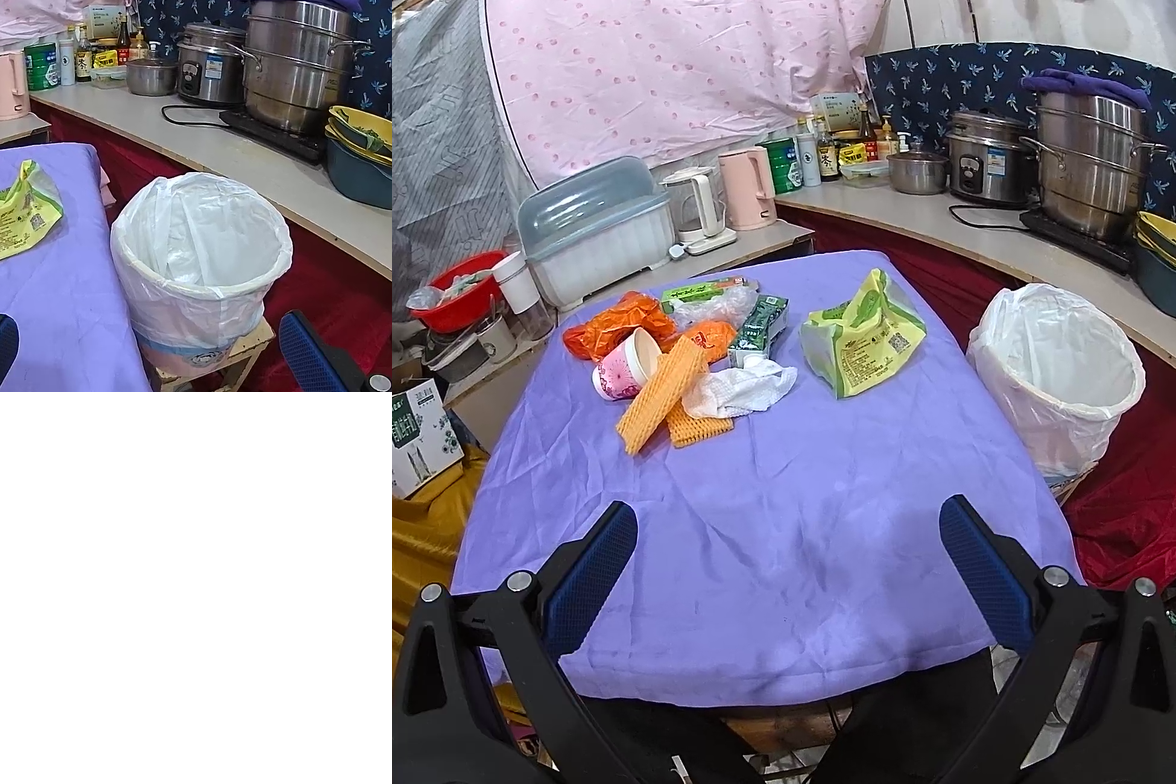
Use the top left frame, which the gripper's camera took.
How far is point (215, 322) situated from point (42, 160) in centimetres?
50.6

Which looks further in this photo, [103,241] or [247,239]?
[247,239]

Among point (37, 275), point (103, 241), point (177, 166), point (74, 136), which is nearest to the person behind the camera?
point (37, 275)

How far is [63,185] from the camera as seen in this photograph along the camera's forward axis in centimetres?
56.9

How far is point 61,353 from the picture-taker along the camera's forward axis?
286mm

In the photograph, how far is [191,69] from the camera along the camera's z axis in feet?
3.094

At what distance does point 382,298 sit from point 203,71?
0.767 meters

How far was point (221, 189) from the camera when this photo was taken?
55.9cm

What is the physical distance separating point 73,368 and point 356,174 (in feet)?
1.814

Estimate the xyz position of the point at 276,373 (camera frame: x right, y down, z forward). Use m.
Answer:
(0.216, 0.433, 0.705)

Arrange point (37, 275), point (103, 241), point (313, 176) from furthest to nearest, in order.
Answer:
point (313, 176) > point (103, 241) > point (37, 275)

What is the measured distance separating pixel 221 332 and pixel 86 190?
0.345 m

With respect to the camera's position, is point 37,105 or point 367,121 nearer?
point 367,121

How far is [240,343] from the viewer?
59.2 centimetres

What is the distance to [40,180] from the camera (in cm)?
42.7

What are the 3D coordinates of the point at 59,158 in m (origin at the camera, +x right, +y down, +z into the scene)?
(-0.298, -0.088, 0.665)

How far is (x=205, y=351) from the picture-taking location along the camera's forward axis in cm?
45.0

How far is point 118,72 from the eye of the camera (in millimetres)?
1107

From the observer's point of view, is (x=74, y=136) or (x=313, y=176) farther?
(x=74, y=136)

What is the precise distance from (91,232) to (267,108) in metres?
0.496

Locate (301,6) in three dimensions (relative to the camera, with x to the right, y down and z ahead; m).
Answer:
(0.232, -0.396, 0.568)

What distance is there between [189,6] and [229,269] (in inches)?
43.20

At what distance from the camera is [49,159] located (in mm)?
653
